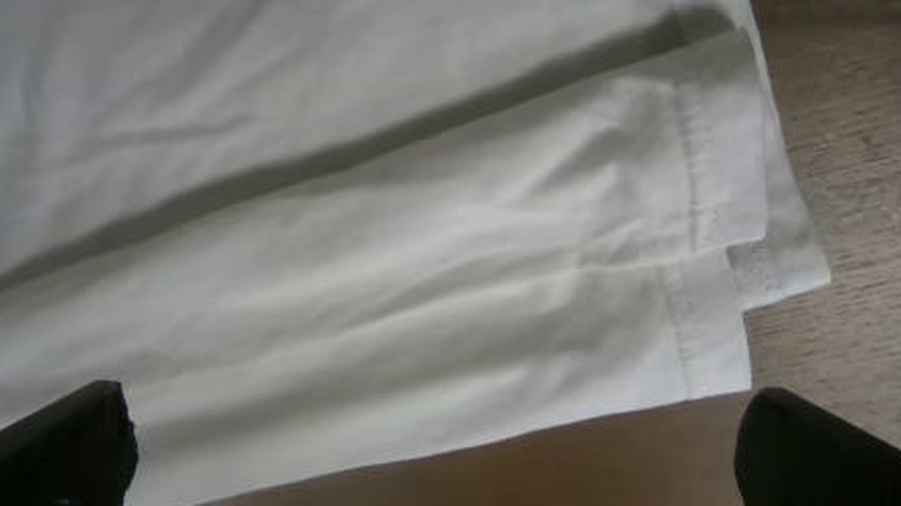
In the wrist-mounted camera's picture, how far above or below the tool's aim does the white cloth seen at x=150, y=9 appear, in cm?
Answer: Up: 3.6 cm.
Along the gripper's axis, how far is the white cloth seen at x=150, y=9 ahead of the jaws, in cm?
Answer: ~12.5 cm.
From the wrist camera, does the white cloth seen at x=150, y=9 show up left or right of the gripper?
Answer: Left.
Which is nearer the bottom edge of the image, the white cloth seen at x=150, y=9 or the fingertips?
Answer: The fingertips.
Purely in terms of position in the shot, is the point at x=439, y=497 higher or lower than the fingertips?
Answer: Lower.
